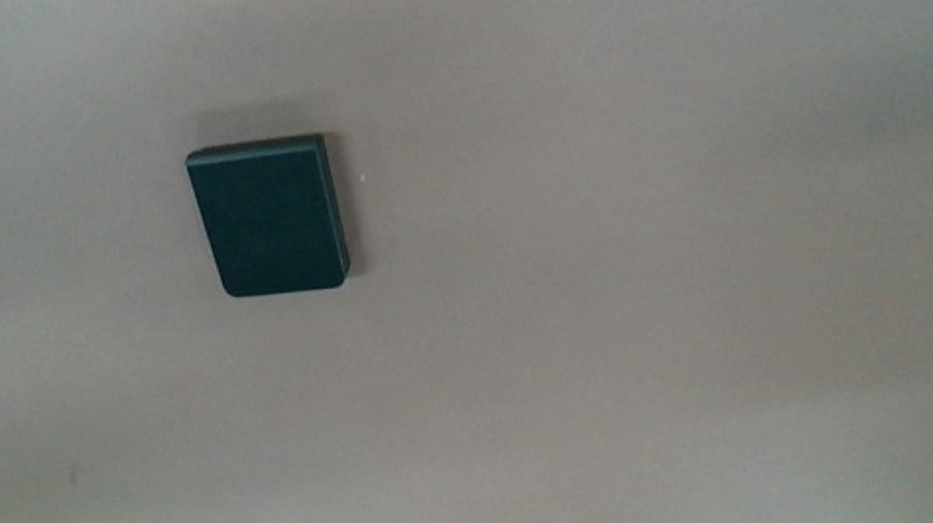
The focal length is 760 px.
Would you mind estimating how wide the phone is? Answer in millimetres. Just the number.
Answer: 73
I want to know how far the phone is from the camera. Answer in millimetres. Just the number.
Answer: 401
